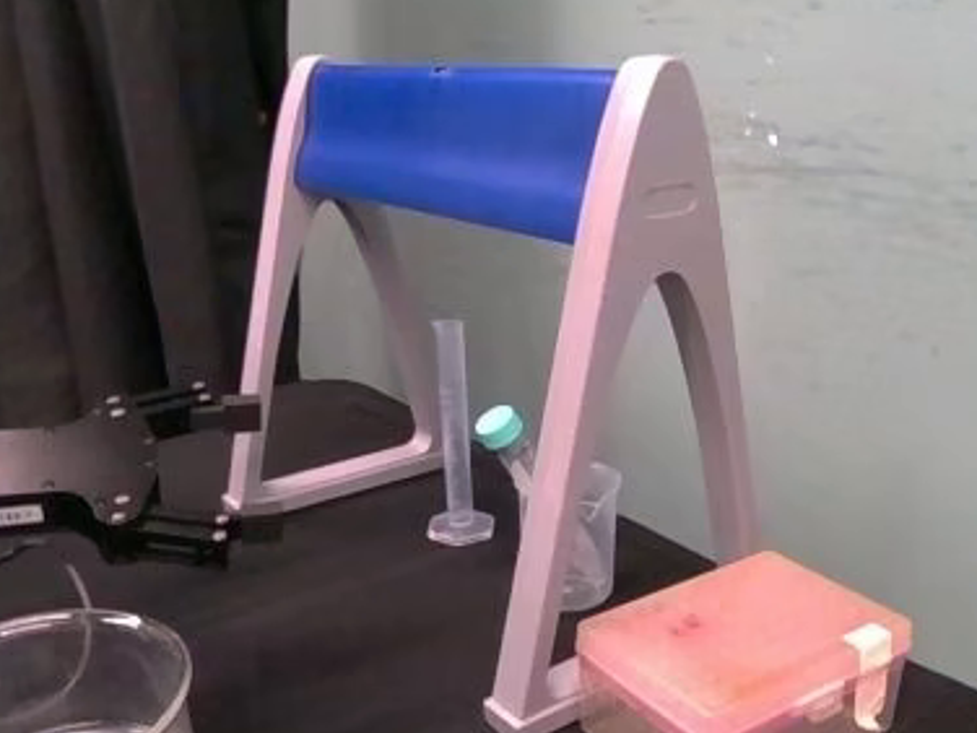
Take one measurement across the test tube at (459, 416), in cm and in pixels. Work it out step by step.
Actual size ~ 13.5 cm
Edge pixels: (459, 321), (459, 544)
Size in pixels = 544 - 321 = 223 px
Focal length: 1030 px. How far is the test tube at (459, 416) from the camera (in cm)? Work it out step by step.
Distance from the camera = focal length * actual size / size in pixels = 1030 * 13.5 / 223 = 62.4 cm
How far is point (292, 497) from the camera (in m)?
0.662
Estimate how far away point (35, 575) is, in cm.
60.4
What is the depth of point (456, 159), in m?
0.475
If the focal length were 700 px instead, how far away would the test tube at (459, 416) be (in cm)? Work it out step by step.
Distance from the camera = focal length * actual size / size in pixels = 700 * 13.5 / 223 = 42.4 cm
